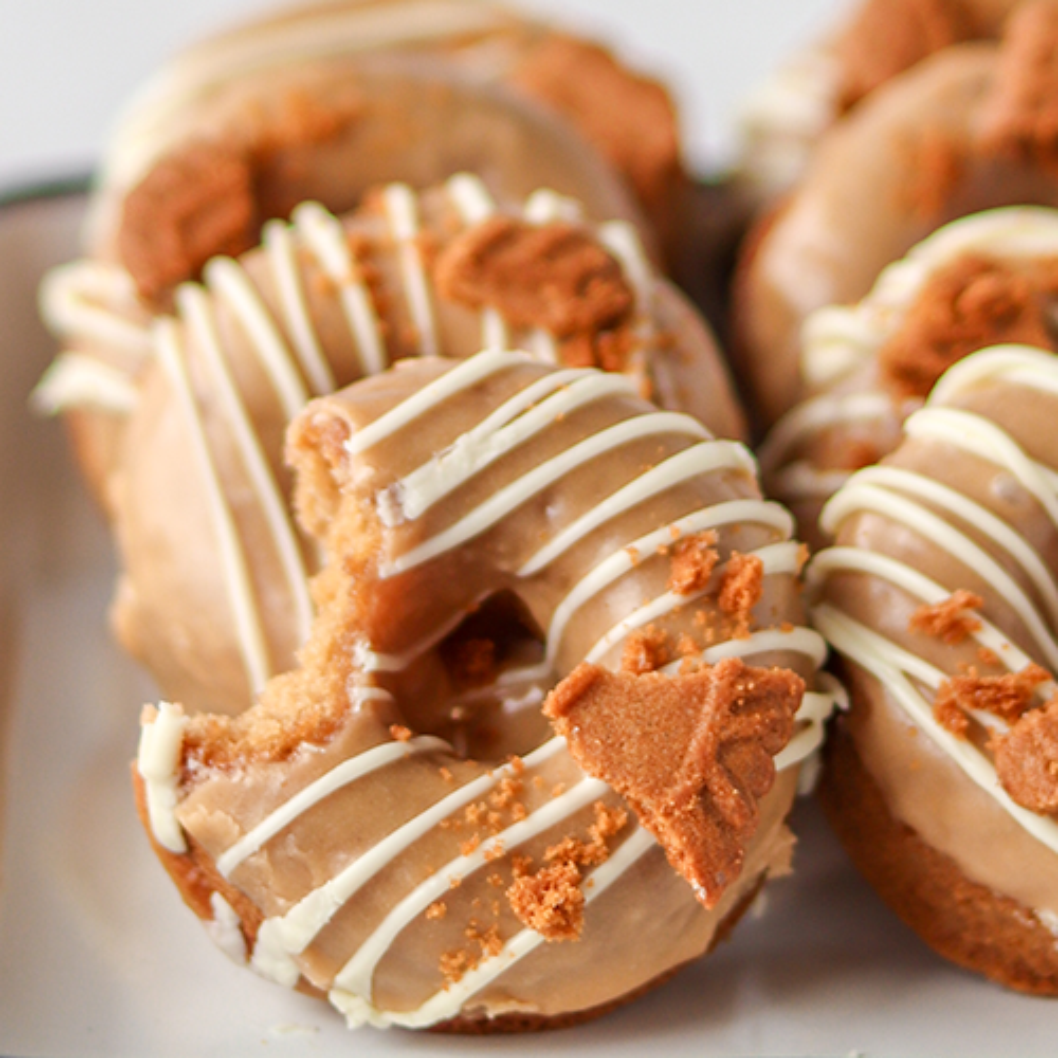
The span of the triangular cookie shard at (684,754) from edge to edge is 24 mm.
The width across the caramel glazed donut at (472,669) works out to 73 mm.
The z-distance from the camera to the caramel glazed donut at (472,669) is 242 mm.
The estimated distance from the triangular cookie shard at (684,754) to the caramel glazed donut at (472,669) is 35 mm.
